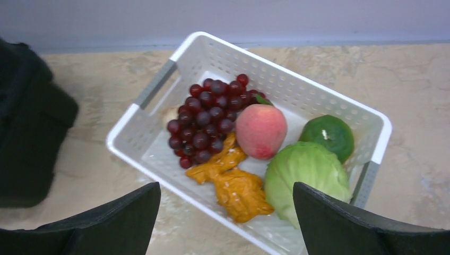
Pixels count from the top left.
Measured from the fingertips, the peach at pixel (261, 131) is 159 mm away.
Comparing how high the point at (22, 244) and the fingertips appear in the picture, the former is lower.
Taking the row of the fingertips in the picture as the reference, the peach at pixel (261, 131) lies above it.
